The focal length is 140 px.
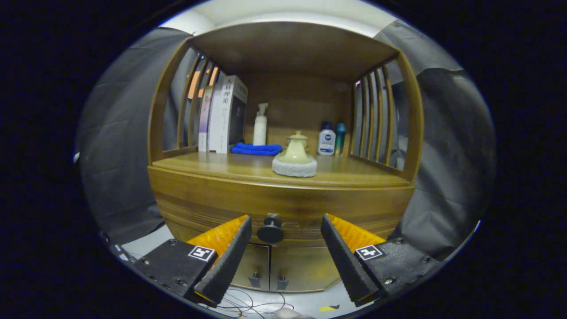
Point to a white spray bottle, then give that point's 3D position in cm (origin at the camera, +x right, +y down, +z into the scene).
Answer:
[261,125], at (-9.2, -14.5, 47.5)

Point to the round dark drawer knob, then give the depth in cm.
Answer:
(270, 231), 16.1 cm

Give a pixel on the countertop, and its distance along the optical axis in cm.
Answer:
(230, 167), 23.6 cm

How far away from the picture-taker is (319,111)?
1.652ft

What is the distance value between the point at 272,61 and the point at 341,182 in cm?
47.7

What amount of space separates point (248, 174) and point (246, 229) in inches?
4.06

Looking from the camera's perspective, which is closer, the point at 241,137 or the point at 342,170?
the point at 342,170

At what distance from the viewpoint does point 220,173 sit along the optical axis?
201 millimetres

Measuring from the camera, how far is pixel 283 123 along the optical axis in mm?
517

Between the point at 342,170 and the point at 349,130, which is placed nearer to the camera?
the point at 342,170

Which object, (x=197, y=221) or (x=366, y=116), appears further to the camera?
(x=366, y=116)

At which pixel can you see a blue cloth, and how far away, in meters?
[256,149], 0.393 meters

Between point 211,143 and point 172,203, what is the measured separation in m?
0.24

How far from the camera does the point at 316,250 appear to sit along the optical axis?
0.712 ft

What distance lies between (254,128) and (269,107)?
11.2 cm

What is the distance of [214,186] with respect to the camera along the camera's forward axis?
0.623 feet

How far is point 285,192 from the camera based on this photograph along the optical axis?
19.1 centimetres

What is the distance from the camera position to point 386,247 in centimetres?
6.0

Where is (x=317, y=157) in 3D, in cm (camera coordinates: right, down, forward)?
(9.1, -1.2, 42.4)

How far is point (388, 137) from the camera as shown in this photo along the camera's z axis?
282mm

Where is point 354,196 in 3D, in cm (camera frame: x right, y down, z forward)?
(10.0, 5.9, 19.2)
